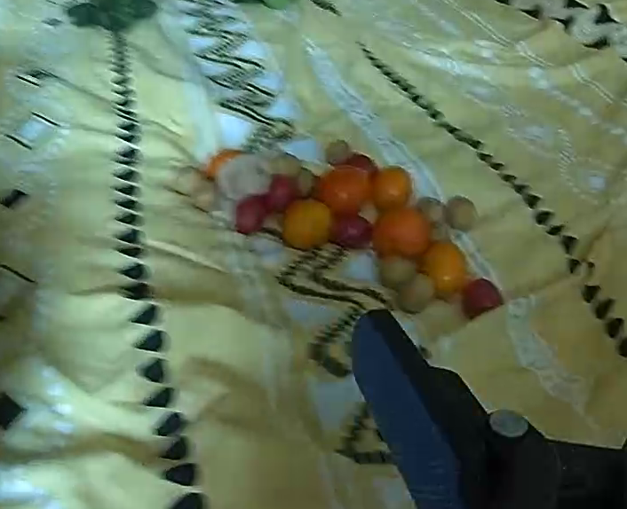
Pixel (442, 64) — depth?

approx. 632 mm

Depth estimate for the yellow patterned bedspread @ (574, 129), please.

approx. 546 mm

How far is pixel (51, 58) away from pixel (442, 64)?

approx. 475 mm

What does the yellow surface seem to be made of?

Patterned fabric

Determine whether pixel (353, 247) or pixel (259, 108) is closer to the camera.

pixel (353, 247)

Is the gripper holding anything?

No, it doesn't appear to be holding anything; the visible finger is just in front of the round objects.

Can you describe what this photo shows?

A cluster of small round objects in orange, dark red and tan, along with a larger whitish one, lies on a rumpled yellow cloth. The cloth has dark zigzag and triangle patterns and some pale bands. A dark gripper finger with a bluish face reaches in from the lower right.

